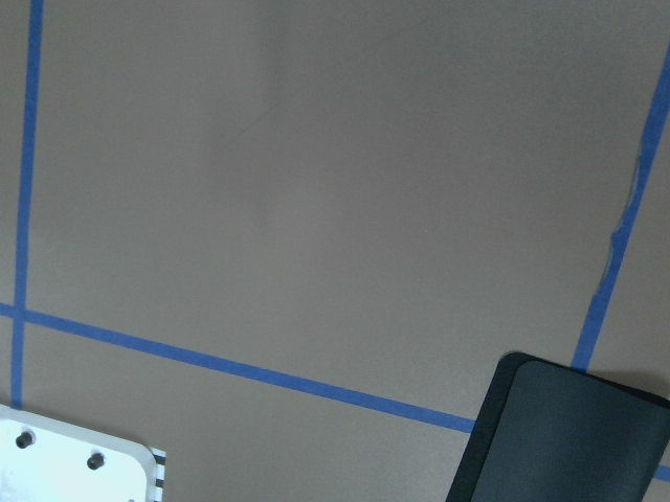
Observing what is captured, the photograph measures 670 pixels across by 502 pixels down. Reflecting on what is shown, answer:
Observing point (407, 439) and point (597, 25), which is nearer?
point (597, 25)

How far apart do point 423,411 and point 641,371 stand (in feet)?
0.446

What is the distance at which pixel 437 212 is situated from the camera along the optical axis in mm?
300

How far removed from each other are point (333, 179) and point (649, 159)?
7.22 inches

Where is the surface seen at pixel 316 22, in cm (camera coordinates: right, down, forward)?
(-1.1, -13.8, 29.3)

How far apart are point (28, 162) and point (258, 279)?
18.7cm

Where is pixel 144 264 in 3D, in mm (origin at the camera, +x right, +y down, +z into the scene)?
(-135, 11, 343)

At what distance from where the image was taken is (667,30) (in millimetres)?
261

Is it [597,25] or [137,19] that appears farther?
[137,19]

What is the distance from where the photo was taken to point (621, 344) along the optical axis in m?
0.294

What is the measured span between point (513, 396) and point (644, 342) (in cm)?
8.4

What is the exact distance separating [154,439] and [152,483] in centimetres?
3.5

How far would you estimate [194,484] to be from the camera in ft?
1.205

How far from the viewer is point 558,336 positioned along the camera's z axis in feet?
0.984

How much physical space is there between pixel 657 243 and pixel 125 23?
14.07 inches

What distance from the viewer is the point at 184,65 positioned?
312mm

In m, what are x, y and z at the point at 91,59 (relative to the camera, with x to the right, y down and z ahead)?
(-0.163, -0.128, 0.323)

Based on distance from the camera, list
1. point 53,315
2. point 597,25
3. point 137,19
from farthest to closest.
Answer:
1. point 53,315
2. point 137,19
3. point 597,25

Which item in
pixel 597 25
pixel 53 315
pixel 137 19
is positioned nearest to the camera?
pixel 597 25

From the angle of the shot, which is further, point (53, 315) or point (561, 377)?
point (53, 315)

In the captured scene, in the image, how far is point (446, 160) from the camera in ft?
0.964

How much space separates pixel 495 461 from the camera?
0.314 meters

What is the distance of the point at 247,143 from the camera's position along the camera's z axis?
1.031 feet
